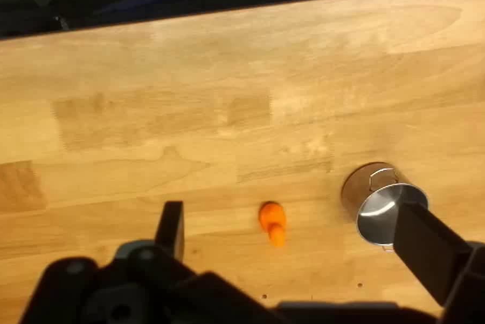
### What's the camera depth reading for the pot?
I'd estimate 0.531m.

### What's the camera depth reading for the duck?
I'd estimate 0.555m.

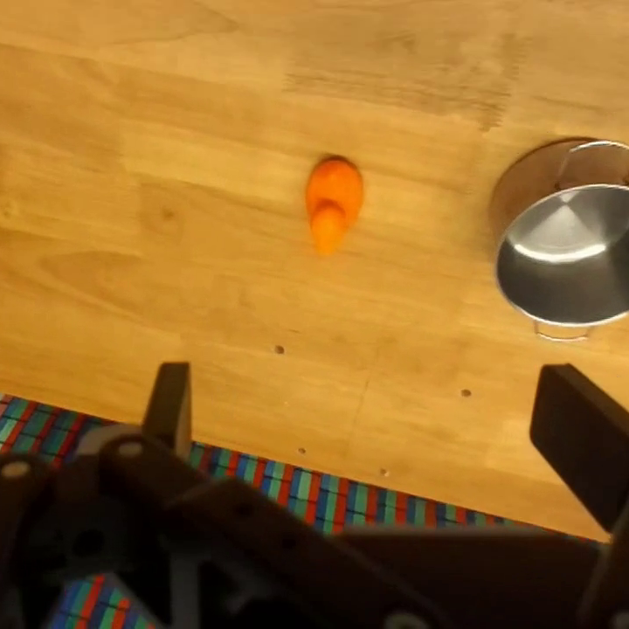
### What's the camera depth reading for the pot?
I'd estimate 0.424m.

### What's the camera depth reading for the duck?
I'd estimate 0.420m.

